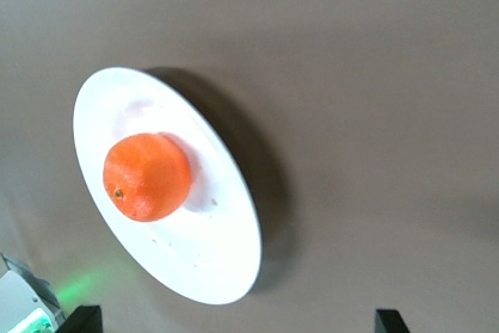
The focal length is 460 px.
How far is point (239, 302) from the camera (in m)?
0.452
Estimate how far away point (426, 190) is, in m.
0.274
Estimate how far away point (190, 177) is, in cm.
38.7
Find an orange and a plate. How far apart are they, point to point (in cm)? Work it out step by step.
Orange: pixel (146, 170), depth ≈ 35.3 cm
Plate: pixel (202, 250), depth ≈ 42.6 cm
Difference in the image plane ≈ 8.3 cm
Depth difference = 42.6 − 35.3 = 7.3 cm
Distance = √(difference in the image plane² + depth difference²) = √(8.3² + 7.3²) = 11.1 cm
